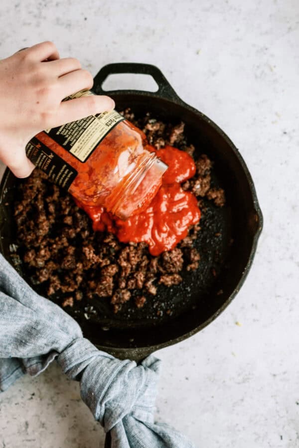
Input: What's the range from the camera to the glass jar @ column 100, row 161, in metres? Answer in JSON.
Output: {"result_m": 0.626}
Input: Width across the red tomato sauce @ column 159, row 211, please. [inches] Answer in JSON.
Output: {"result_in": 4.3}
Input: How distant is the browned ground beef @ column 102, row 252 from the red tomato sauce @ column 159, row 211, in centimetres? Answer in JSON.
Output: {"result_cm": 8.3}
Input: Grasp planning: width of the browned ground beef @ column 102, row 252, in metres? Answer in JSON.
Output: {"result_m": 0.243}
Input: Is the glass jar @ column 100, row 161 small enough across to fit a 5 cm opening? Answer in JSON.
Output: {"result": false}
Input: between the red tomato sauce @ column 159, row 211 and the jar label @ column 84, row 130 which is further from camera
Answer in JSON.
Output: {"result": "red tomato sauce"}
